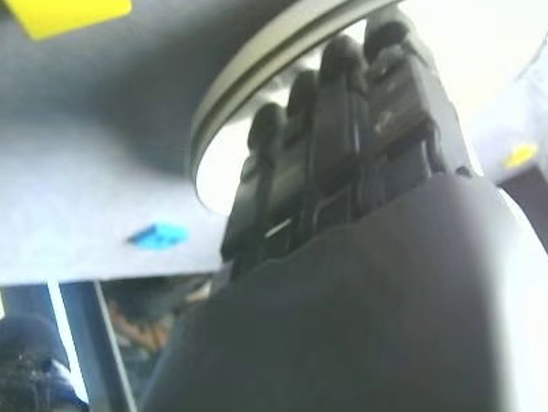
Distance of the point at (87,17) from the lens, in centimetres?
12.3
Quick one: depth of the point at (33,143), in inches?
7.4
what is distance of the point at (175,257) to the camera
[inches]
17.0
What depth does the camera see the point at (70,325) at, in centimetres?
60.3
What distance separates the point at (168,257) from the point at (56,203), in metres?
0.186
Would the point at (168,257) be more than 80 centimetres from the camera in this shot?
no
